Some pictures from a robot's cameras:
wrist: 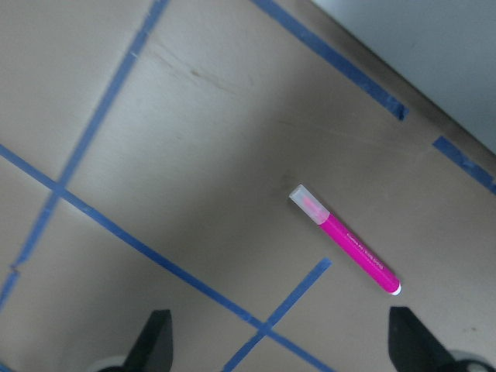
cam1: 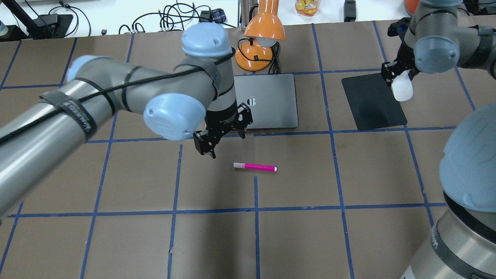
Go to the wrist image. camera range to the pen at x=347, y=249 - 318 millimeters
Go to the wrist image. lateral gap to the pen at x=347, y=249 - right by 74 millimeters
